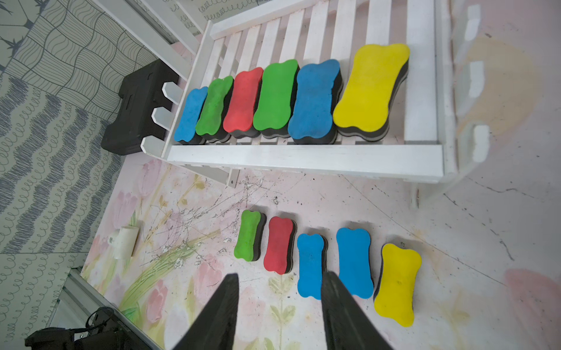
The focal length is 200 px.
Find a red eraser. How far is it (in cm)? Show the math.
Pixel: (277, 261)
Opposite edges: (267, 244), (292, 247)
Apparent size = sqrt((292 - 267)^2 + (247 - 244)^2) = 25 px
Actual size: about 3.7 cm
Depth = focal length * actual size / apparent size = 200 * 3.7 / 25 = 29.6 cm
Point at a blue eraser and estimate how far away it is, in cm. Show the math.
Pixel: (353, 239)
Opposite edges: (339, 264), (369, 262)
Apparent size = sqrt((369 - 339)^2 + (264 - 262)^2) = 30 px
Actual size: about 3.4 cm
Depth = focal length * actual size / apparent size = 200 * 3.4 / 30 = 22.7 cm
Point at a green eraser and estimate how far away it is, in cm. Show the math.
Pixel: (248, 246)
Opposite edges: (238, 233), (260, 238)
Apparent size = sqrt((260 - 238)^2 + (238 - 233)^2) = 23 px
Actual size: about 3.7 cm
Depth = focal length * actual size / apparent size = 200 * 3.7 / 23 = 32.2 cm
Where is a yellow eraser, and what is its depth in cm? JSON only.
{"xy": [400, 260], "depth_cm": 21.4}
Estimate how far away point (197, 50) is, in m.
0.285
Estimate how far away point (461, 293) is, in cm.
20.0
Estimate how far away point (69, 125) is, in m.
0.515
